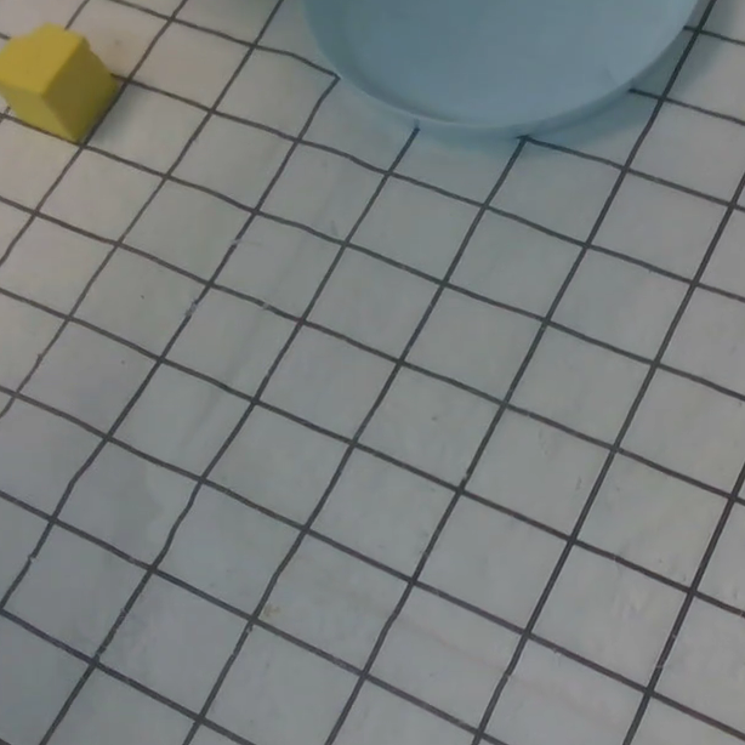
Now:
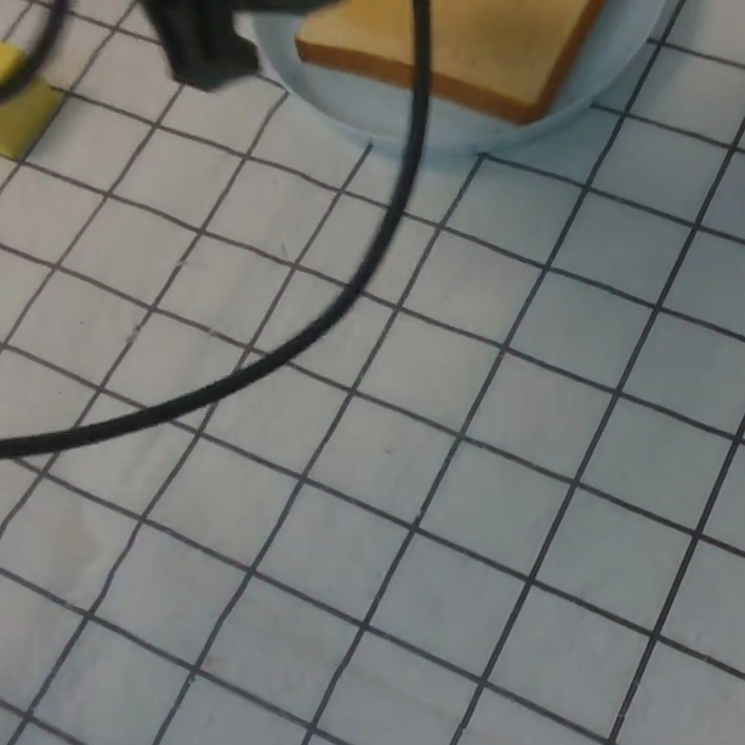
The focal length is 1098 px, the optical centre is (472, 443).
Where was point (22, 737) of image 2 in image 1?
[89, 681]
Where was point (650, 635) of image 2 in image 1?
[688, 591]
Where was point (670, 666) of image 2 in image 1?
[706, 620]
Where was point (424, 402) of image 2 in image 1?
[469, 372]
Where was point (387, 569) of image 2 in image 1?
[435, 529]
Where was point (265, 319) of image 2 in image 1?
[316, 294]
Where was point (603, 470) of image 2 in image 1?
[642, 436]
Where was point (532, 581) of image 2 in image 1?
[573, 541]
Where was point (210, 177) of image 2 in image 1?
[263, 160]
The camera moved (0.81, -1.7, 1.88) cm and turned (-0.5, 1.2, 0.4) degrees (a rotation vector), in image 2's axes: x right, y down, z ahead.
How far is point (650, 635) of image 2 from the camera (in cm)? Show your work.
In image 1: (688, 591)
Lens distortion: small
Corrected for the turn = (688, 591) rotated by (0.5, -1.2, -0.4) degrees = (665, 579)
Disparity in y = 579 - 635 = -56 px
Pixels from centre = 579 - 443 = 136 px
Depth = (focal length * move down - pixels from centre * move ahead) / disparity = (1098 * (-1.7) - 136 * 1.88) / (-56) = (-1866.6 - 255.68) / (-56) = -2122.28 / (-56) = 37.9 cm
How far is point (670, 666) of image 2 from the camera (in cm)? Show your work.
In image 1: (706, 620)
Lens distortion: small
Corrected for the turn = (706, 620) rotated by (0.5, -1.2, -0.4) degrees = (683, 608)
Disparity in y = 608 - 666 = -58 px
Pixels from centre = 608 - 443 = 165 px
Depth = (focal length * move down - pixels from centre * move ahead) / disparity = (1098 * (-1.7) - 165 * 1.88) / (-58) = (-1866.6 - 310.2) / (-58) = -2176.8 / (-58) = 37.5 cm
